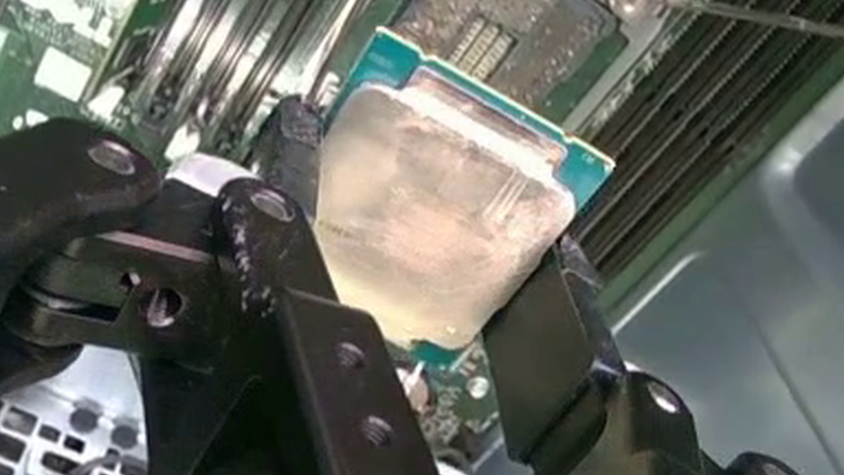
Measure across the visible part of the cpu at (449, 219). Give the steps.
True size ≈ 4.2 cm
Edges: (321, 142), (533, 269)
Size in the image = √((533 - 321)² + (269 - 142)²) = 247 px
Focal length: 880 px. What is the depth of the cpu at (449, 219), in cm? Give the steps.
Distance = focal length · true size / size in the image = 880 · 4.2 / 247 = 15.0 cm
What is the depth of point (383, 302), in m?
0.15
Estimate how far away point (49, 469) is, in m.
0.32
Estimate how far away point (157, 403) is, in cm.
10.6
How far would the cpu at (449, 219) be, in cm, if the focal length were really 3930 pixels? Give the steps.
Distance = focal length · true size / size in the image = 3930 · 4.2 / 247 = 66.8 cm
